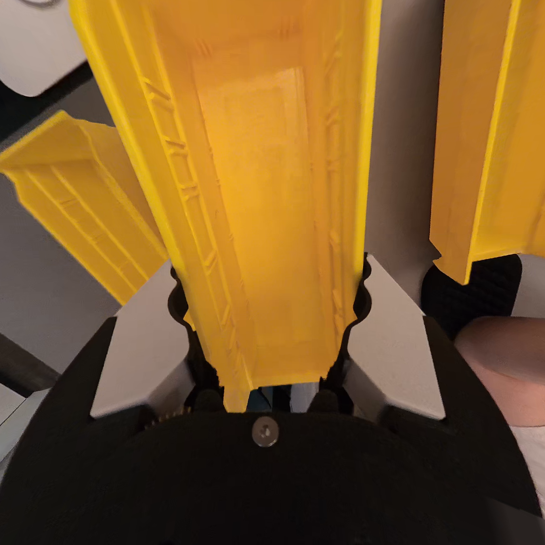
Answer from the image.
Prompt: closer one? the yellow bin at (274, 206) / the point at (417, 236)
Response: the yellow bin at (274, 206)

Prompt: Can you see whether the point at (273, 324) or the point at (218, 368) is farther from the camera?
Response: the point at (273, 324)

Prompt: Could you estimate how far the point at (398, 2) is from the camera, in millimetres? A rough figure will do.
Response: 207 millimetres

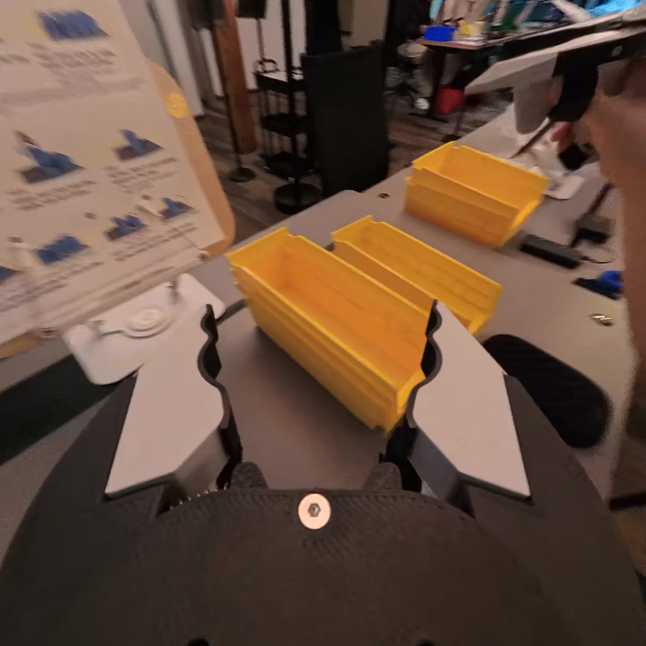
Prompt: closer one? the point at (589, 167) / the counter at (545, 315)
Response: the counter at (545, 315)

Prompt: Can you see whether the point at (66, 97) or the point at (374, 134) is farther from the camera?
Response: the point at (374, 134)

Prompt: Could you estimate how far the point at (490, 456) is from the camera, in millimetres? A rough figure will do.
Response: 63 millimetres

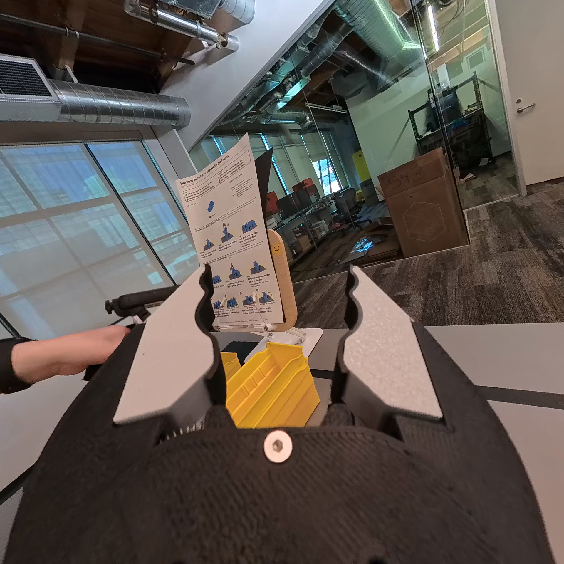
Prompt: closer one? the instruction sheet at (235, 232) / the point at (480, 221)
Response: the instruction sheet at (235, 232)

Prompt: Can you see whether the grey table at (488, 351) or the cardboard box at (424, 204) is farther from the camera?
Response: the cardboard box

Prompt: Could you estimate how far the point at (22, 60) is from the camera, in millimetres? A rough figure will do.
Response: 1843 millimetres

